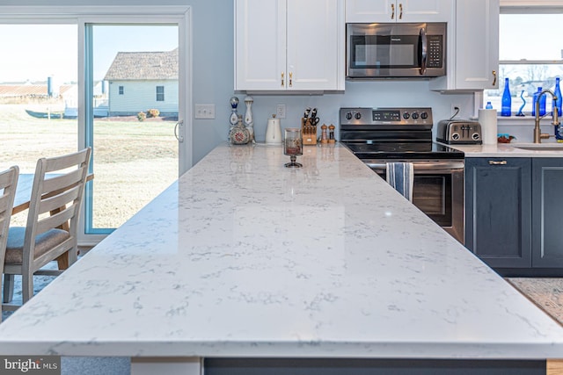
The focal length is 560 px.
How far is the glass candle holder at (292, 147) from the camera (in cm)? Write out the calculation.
Endpoints: (293, 127), (293, 167)
Actual span: about 18.3 cm
Span in pixels = 167 - 127 = 40 px
Depth = focal length * actual span / span in pixels = 560 * 18.3 / 40 = 256.2 cm
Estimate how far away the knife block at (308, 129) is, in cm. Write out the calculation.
Endpoints: (309, 117), (308, 145)
Actual span: about 19.1 cm
Span in pixels = sqrt((309 - 308)^2 + (145 - 117)^2) = 28 px
Depth = focal length * actual span / span in pixels = 560 * 19.1 / 28 = 382.0 cm
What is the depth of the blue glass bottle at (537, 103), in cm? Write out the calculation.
Endpoints: (539, 86), (540, 115)
Actual span: about 21.3 cm
Span in pixels = sqrt((540 - 539)^2 + (115 - 86)^2) = 29 px
Depth = focal length * actual span / span in pixels = 560 * 21.3 / 29 = 411.3 cm
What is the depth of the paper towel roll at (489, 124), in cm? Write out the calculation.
Endpoints: (487, 109), (487, 145)
Actual span: about 25.3 cm
Span in pixels = 145 - 109 = 36 px
Depth = focal length * actual span / span in pixels = 560 * 25.3 / 36 = 393.6 cm
